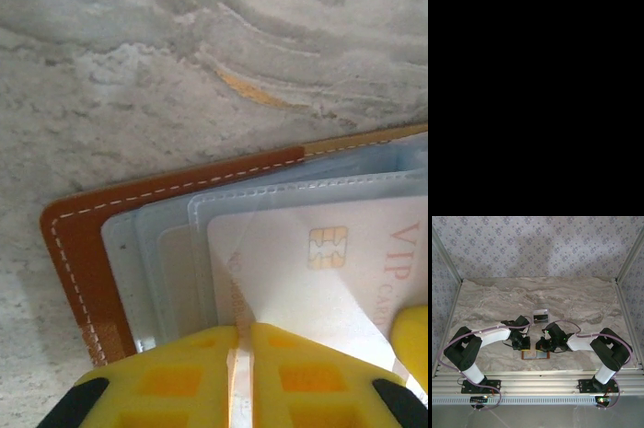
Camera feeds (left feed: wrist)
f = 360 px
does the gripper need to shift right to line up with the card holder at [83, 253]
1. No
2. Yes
1

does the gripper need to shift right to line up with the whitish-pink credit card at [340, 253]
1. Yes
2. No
1

